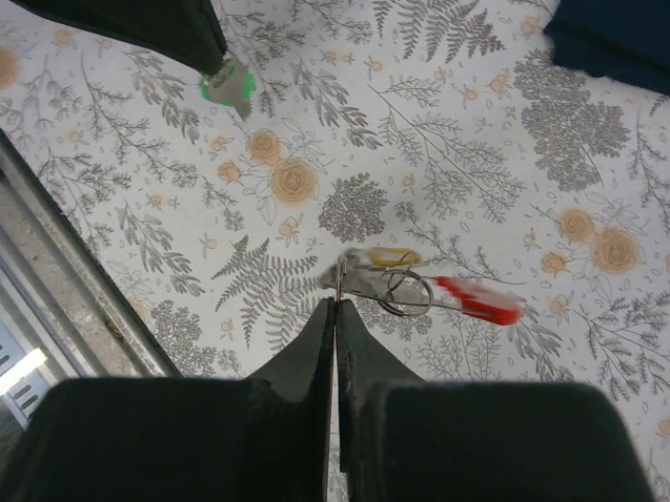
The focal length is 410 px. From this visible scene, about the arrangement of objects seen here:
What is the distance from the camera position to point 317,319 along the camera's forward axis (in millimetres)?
121

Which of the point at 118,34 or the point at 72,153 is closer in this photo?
the point at 118,34

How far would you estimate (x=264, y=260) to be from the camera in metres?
0.362

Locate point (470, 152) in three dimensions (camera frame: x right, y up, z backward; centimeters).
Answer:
(11.9, 8.7, -36.1)

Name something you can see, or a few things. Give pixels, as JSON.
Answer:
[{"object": "keyring", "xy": [407, 293]}, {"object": "red tag", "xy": [478, 299]}, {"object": "yellow-headed key", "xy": [384, 256]}]

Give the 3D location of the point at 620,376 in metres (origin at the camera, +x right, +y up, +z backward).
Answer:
(0.247, -0.109, -0.348)

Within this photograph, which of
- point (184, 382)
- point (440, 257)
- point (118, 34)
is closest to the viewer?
point (184, 382)

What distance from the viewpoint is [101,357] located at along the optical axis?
0.362m

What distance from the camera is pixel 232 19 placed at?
37.3 cm

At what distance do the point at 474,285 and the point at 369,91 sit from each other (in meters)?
0.194

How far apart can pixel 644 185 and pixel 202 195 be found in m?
0.389

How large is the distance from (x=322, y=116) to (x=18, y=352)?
34.2cm

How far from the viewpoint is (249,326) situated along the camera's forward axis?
0.359 meters

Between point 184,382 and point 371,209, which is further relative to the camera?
point 371,209

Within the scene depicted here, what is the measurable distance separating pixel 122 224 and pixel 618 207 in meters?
0.439

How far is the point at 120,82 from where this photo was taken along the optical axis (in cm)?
37.3

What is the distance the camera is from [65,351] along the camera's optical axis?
1.191ft

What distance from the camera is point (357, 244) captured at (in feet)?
1.182
